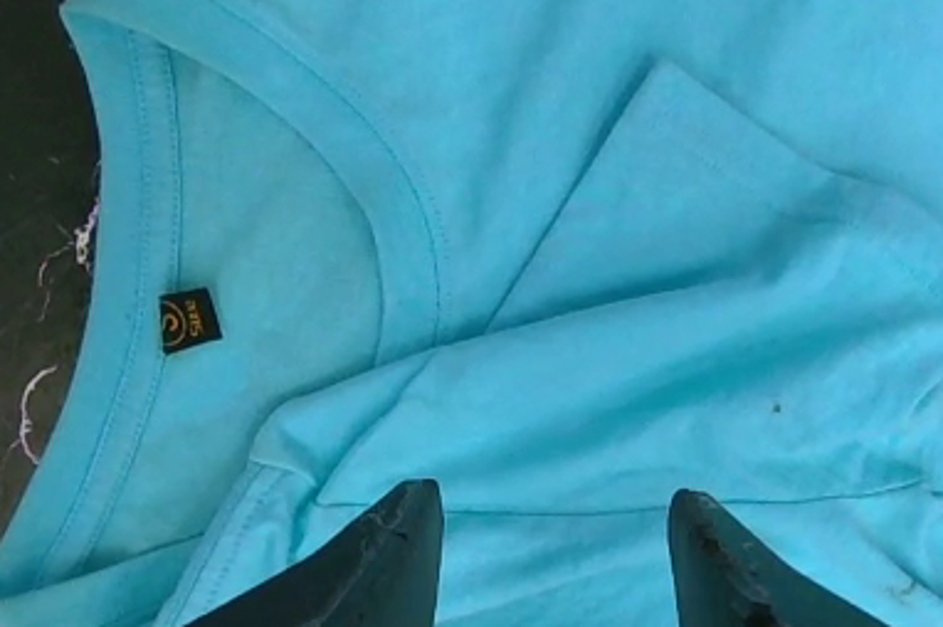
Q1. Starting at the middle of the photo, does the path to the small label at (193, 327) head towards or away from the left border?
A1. towards

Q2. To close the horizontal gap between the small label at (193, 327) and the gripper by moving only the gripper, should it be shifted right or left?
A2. left

